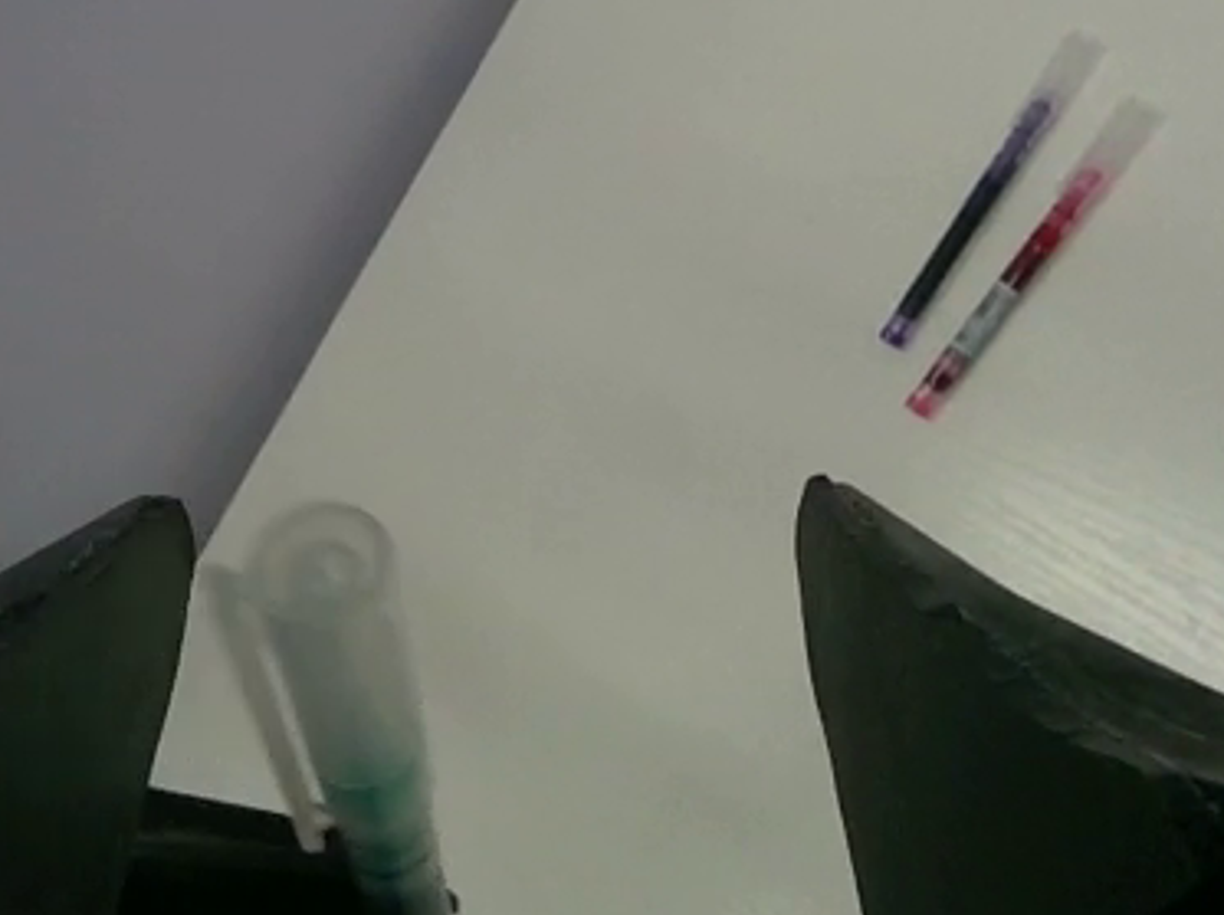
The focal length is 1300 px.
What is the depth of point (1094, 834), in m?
0.071
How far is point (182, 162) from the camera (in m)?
0.715
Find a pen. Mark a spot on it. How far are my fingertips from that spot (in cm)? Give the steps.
Where the fingertips would meet: at (492, 514), depth ≈ 14.9 cm
Pen: at (1081, 50), depth ≈ 49.9 cm
Forward = object depth − fingertip depth = 49.9 − 14.9 = 35.0 cm
Right of the fingertips ≈ 21.5 cm
Down from the fingertips ≈ -13.4 cm
Total distance = √(forward² + right² + down²) = √(35.0² + 21.5² + (-13.4)²) = 43.2 cm
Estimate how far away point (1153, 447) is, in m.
0.428
